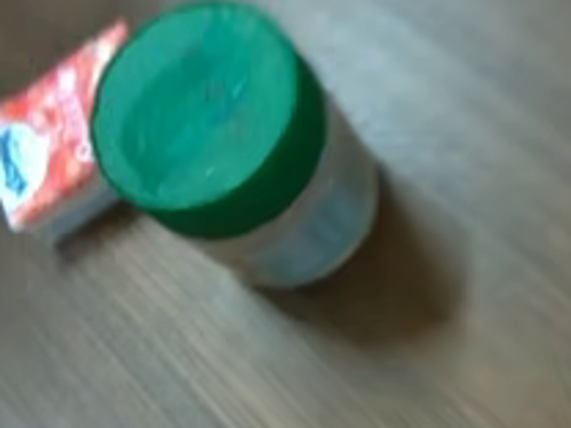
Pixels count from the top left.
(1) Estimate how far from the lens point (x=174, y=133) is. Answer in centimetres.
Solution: 25.5
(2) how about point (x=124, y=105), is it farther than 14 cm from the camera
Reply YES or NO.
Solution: YES.
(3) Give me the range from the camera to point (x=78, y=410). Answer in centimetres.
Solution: 33.5
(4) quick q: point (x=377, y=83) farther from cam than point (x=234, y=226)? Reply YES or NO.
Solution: YES.
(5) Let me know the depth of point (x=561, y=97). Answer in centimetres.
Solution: 30.4
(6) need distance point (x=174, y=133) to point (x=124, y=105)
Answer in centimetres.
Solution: 2.0
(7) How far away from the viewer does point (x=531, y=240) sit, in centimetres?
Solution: 29.1
